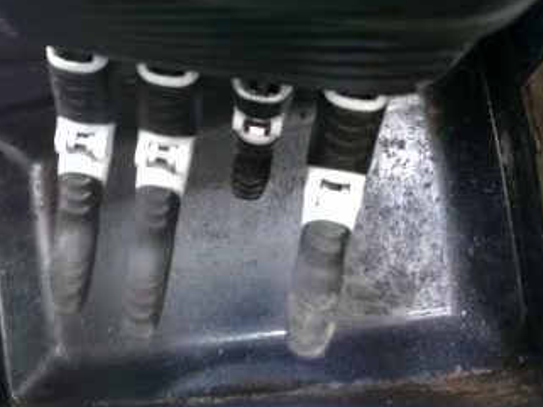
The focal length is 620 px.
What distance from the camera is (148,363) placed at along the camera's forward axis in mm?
337

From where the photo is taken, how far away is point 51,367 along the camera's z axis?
1.117 feet

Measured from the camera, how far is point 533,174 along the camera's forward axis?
0.826ft

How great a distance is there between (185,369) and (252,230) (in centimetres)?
8.5

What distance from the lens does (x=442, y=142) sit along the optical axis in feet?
1.075

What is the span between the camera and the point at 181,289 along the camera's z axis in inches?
13.48

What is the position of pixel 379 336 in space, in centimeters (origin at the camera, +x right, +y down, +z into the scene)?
(5.8, 7.1, 32.4)

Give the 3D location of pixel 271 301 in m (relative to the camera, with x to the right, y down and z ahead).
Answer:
(0.000, 0.054, 0.337)

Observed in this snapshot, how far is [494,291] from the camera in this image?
0.310m

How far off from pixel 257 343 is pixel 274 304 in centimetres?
2.3

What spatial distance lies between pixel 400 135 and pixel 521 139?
0.276 feet

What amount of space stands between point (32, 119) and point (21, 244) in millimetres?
77

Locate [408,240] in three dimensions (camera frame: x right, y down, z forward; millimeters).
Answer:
(74, 20, 330)

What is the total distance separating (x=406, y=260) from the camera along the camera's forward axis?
330 mm

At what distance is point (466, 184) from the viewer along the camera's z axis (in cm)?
32.1

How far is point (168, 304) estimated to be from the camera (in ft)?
1.124

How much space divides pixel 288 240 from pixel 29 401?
174 mm

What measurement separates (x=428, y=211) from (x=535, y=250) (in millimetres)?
73
